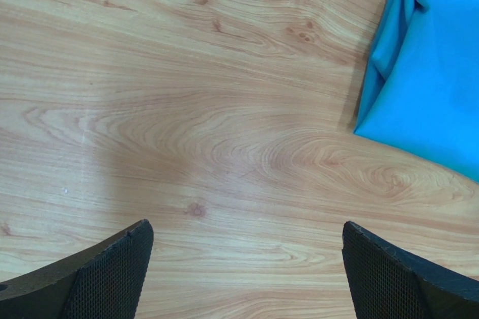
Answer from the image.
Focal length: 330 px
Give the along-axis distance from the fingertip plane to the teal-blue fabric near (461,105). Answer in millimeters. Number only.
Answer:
168
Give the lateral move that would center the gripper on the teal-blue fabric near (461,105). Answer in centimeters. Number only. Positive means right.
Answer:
19.4
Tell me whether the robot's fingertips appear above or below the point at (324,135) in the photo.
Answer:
below
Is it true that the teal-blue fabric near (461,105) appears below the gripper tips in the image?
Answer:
no
